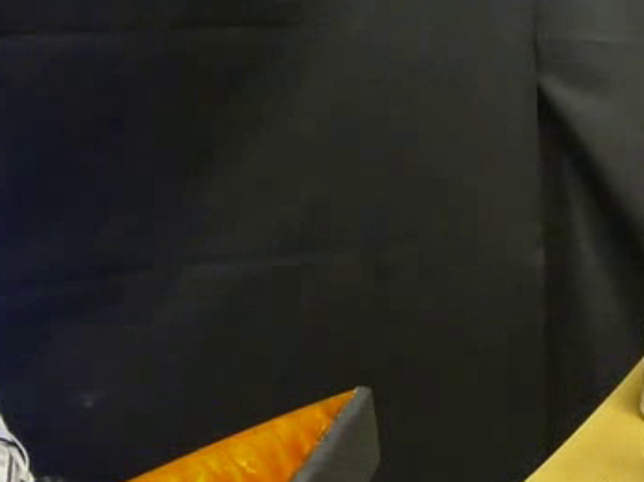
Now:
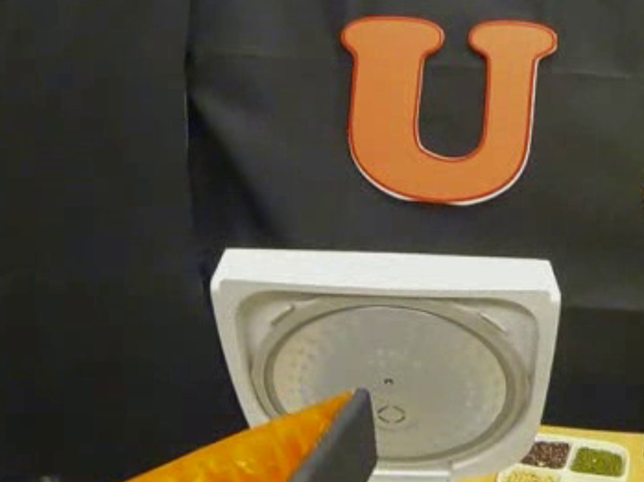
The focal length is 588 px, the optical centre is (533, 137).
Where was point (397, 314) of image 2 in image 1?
out of view
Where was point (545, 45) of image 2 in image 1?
out of view
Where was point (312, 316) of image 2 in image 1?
out of view
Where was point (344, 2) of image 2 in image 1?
out of view
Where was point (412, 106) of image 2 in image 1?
out of view
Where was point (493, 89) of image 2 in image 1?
out of view
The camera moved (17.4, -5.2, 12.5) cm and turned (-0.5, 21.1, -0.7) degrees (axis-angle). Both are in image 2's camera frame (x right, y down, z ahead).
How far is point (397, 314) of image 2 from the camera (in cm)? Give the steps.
In image 1: out of view, so can't triangulate
Depth ~ 34.9 cm
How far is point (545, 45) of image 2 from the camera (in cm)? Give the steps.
In image 1: out of view, so can't triangulate
Depth ~ 80.9 cm
